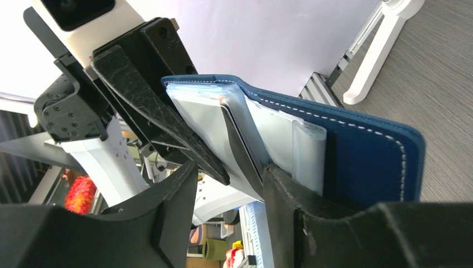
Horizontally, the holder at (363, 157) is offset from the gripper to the right.
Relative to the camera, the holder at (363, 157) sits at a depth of 3.6 inches.
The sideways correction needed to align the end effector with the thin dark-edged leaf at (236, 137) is 0.2 inches to the right.
